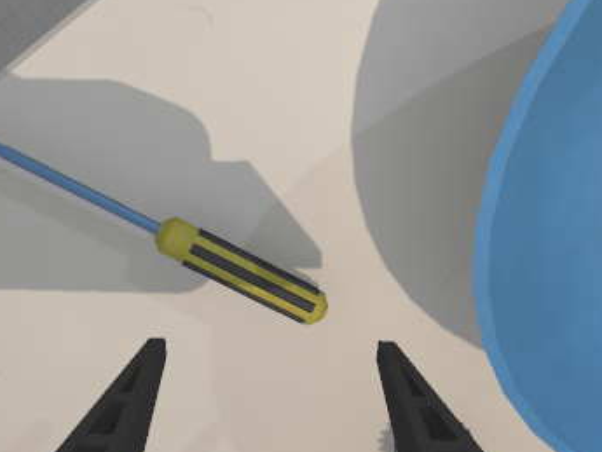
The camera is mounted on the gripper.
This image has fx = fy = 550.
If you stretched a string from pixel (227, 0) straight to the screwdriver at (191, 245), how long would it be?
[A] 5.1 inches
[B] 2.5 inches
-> B
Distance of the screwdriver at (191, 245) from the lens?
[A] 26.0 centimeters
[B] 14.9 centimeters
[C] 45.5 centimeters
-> B
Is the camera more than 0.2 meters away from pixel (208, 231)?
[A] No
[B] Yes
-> A
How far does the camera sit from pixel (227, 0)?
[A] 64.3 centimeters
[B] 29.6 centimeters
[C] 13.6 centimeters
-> C
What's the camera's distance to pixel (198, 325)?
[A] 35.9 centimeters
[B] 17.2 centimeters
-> B
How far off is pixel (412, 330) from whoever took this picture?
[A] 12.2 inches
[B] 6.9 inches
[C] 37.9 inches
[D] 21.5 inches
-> B
